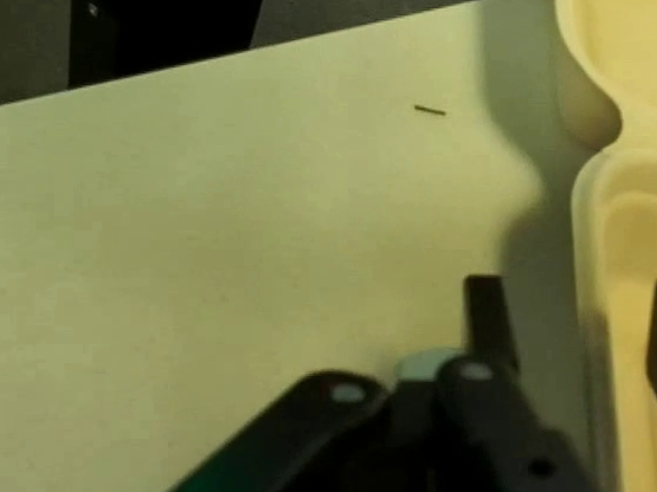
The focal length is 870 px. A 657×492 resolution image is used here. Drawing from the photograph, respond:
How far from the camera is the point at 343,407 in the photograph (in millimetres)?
116

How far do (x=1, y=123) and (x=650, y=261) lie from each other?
0.164 metres

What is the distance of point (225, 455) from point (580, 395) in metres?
0.130

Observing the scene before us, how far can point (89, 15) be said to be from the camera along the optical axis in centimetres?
52.1

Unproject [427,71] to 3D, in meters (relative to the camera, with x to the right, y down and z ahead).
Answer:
(0.030, -0.052, 0.258)

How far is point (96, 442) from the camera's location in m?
0.177

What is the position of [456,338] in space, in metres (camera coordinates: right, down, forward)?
(0.032, 0.023, 0.211)

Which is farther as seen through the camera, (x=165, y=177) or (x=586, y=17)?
(x=586, y=17)

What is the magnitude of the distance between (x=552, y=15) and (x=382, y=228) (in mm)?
76

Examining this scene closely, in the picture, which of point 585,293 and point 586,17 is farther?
point 586,17

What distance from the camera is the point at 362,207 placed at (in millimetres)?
225

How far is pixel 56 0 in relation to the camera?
131.1 cm

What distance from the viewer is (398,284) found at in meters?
0.216

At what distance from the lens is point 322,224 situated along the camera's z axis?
0.219 m

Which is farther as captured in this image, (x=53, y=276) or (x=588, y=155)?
(x=588, y=155)

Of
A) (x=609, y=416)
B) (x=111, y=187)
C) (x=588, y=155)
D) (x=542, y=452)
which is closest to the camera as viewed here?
(x=542, y=452)

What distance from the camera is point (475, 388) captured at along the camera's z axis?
0.121 m

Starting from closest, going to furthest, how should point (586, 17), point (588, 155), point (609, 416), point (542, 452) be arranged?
point (542, 452) < point (609, 416) < point (588, 155) < point (586, 17)

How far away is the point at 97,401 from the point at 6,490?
0.023 metres

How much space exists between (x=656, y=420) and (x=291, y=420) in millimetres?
129

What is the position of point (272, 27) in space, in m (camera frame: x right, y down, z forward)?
(-0.090, -0.363, 1.461)

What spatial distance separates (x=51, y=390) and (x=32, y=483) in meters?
0.019

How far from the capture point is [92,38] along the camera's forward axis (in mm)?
538
